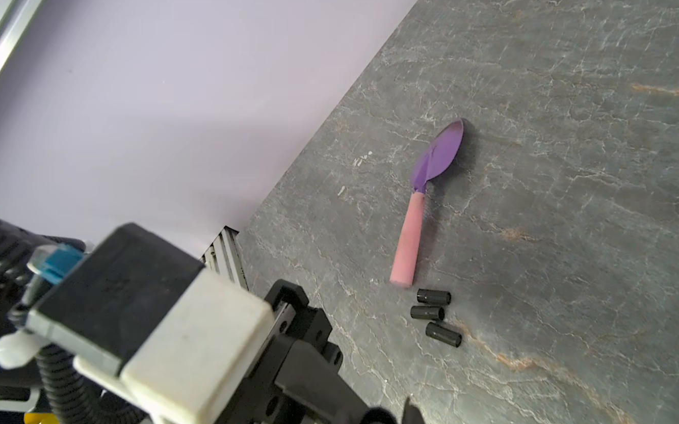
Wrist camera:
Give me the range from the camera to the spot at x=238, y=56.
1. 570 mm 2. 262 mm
1.
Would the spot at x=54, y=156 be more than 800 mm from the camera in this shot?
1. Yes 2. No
2.
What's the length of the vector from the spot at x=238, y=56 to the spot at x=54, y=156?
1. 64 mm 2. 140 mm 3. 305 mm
3.
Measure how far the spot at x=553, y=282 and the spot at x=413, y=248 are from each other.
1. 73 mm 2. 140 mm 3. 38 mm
2.
